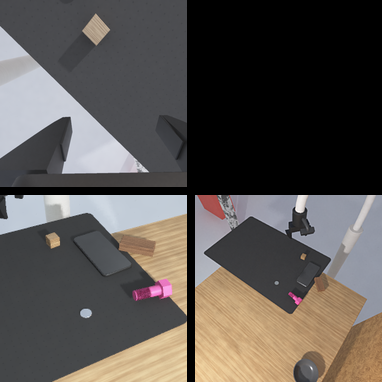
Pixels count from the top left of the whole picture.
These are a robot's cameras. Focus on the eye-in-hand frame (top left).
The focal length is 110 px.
Depth comparison of the spot at (30, 101) and the spot at (100, 42): the farther is the spot at (30, 101).
The 3D distance between the spot at (141, 137) and the block at (96, 29) comes to 21.0cm.
The photo places the block at (96, 29) at a depth of 12.9cm.
Of the two, the spot at (14, 128) and the spot at (139, 3), the farther is the spot at (14, 128).
As for the spot at (151, 99) and the spot at (121, 45), the farther away is the spot at (151, 99).
The distance from the spot at (121, 45) to the spot at (100, 42) is 3.0cm.
